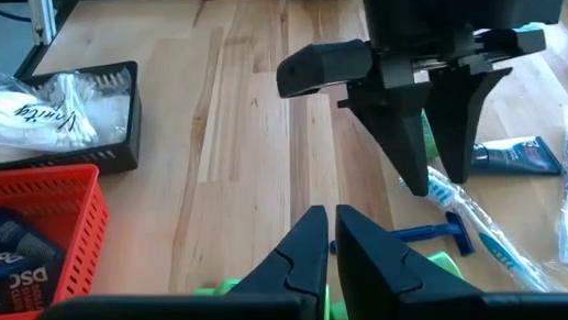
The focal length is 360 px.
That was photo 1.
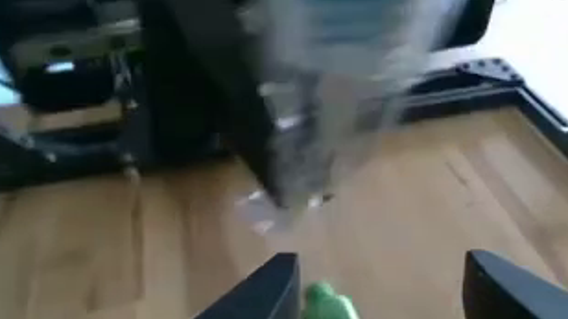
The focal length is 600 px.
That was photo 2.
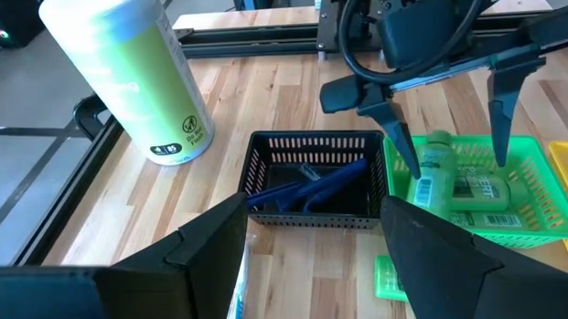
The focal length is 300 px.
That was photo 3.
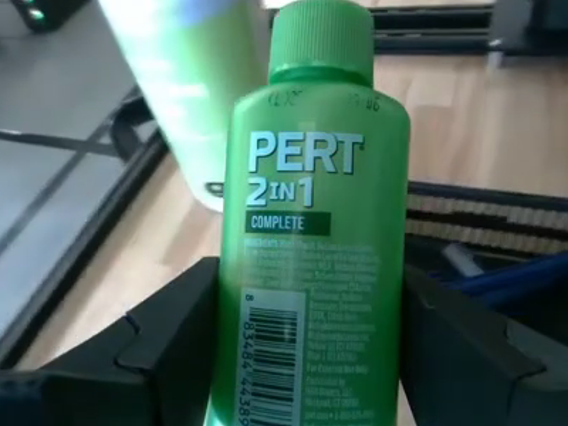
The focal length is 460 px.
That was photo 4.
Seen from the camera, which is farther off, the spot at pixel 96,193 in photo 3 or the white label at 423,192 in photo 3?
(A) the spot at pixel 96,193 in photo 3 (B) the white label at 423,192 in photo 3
(A)
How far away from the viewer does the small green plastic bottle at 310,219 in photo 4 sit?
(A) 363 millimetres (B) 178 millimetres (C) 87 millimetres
(C)
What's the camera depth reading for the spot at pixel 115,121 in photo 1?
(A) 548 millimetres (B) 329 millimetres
(B)
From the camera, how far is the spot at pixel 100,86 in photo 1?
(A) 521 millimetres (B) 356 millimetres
(B)
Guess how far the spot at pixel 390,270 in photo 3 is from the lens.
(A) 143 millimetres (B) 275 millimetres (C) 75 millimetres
(B)
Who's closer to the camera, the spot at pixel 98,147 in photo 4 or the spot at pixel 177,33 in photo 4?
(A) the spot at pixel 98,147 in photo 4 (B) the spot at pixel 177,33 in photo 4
(B)
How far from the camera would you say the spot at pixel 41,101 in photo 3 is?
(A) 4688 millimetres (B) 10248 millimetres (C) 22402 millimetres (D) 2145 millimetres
(D)
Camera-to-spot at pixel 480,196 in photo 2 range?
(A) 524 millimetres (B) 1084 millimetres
(A)
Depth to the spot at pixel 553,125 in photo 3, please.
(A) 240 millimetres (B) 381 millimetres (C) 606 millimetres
(B)
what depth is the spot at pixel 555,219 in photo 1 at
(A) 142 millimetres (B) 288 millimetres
(B)
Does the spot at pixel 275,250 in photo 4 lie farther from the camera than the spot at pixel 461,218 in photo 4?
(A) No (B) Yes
(A)
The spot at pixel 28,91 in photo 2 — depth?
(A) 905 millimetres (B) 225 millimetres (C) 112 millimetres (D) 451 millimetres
(B)
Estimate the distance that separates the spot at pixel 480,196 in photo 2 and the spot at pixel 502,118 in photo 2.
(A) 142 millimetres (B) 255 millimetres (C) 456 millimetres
(A)
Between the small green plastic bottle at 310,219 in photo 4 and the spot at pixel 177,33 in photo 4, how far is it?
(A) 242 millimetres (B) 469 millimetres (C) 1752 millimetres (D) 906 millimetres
(A)
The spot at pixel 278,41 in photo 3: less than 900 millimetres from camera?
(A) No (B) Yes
(B)
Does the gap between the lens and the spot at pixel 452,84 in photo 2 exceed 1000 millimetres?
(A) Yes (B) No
(B)
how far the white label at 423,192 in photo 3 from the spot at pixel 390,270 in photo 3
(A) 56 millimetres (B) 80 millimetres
(B)
